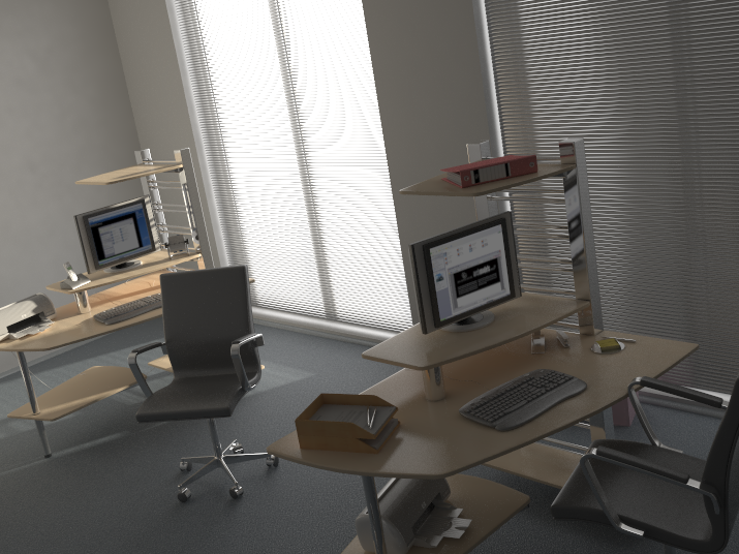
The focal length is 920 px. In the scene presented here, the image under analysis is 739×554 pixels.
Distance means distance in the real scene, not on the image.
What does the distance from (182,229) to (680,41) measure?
4.46 metres

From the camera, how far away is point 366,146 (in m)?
5.83

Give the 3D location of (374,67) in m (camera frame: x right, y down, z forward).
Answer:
(0.03, -1.25, 5.47)

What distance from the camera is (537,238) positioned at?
202 inches

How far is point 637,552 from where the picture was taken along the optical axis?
12.1 ft

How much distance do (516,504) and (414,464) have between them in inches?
27.9

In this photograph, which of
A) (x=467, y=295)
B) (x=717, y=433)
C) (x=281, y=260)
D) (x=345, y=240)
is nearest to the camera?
(x=717, y=433)

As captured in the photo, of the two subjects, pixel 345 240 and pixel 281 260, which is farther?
pixel 281 260

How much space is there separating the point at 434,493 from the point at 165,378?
315cm

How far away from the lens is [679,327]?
471cm

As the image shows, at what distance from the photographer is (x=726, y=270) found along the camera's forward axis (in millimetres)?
4446

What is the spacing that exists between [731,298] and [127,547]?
308cm

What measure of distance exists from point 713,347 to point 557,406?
163cm

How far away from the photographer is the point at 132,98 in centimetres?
740

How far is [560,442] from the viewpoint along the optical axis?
4.30 metres

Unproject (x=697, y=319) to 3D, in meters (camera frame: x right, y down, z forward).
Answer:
(1.61, 0.21, 4.64)

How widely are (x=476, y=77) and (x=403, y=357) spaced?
201 cm

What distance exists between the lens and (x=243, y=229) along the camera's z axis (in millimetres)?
7044

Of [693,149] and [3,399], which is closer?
[693,149]

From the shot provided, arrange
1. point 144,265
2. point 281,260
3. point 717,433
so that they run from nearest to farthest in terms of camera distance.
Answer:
point 717,433, point 144,265, point 281,260

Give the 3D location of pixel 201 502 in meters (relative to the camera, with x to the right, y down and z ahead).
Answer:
(-0.84, 1.13, 4.57)

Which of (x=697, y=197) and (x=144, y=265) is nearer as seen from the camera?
(x=697, y=197)

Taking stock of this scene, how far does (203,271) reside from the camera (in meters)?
4.77
